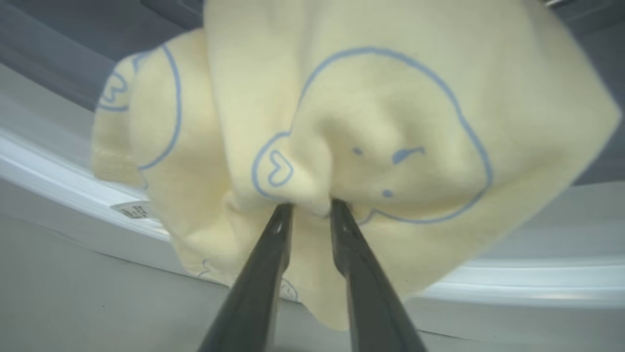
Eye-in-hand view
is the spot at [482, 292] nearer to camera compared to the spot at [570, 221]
no
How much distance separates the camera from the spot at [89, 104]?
9.5 cm
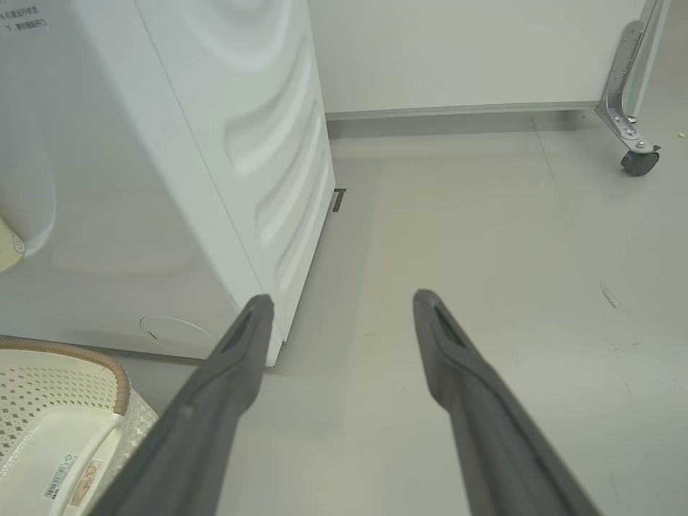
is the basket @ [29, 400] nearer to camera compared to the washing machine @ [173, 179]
no
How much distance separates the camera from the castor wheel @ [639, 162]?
68.2 cm
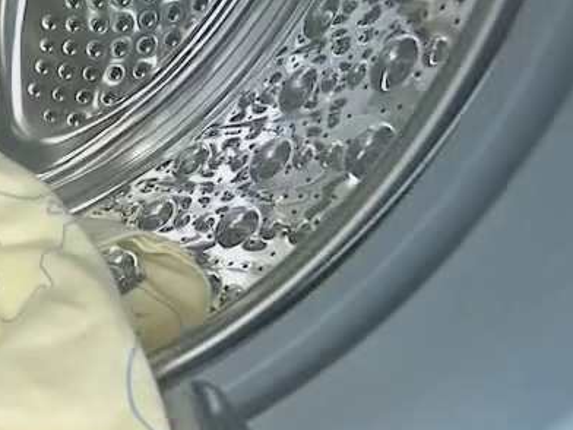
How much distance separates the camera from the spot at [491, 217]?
16.6 cm
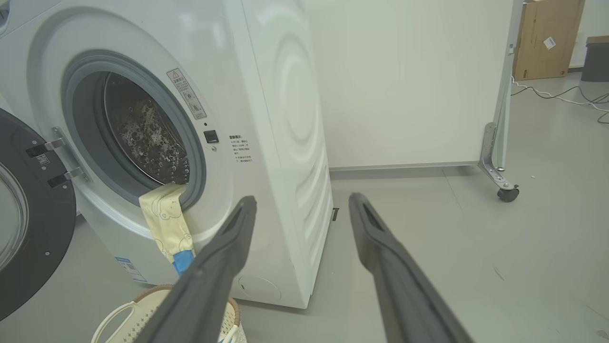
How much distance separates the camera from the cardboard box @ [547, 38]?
168.4 cm
